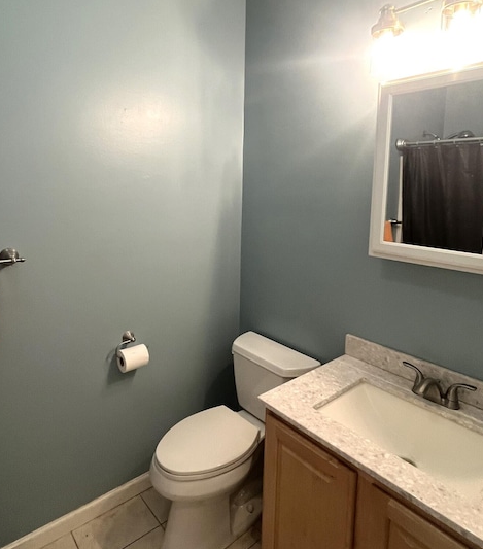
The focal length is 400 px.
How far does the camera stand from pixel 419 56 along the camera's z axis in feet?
4.36

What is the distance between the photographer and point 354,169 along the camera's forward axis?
155 cm

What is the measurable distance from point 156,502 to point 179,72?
1959 millimetres

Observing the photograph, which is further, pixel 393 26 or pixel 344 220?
pixel 344 220

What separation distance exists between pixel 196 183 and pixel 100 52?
64 centimetres

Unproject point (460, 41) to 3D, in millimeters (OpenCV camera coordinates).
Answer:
(654, -693, 1231)

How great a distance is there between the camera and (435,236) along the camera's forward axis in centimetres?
134

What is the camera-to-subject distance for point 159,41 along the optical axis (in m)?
1.66

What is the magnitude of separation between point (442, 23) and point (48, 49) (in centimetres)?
128

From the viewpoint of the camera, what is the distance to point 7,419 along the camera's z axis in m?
1.49

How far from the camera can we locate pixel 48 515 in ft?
5.47

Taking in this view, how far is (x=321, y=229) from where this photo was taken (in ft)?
5.61

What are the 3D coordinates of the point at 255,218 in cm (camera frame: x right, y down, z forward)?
(7, -27, 201)

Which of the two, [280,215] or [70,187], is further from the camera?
[280,215]

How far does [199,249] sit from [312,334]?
26.2 inches

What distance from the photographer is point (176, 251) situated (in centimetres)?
187

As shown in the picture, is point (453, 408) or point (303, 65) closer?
point (453, 408)

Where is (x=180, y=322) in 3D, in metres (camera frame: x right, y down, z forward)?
(-0.29, 0.24, 1.95)

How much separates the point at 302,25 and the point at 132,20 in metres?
0.68

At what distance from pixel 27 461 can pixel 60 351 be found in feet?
1.48

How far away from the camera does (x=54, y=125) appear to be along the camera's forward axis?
1446mm
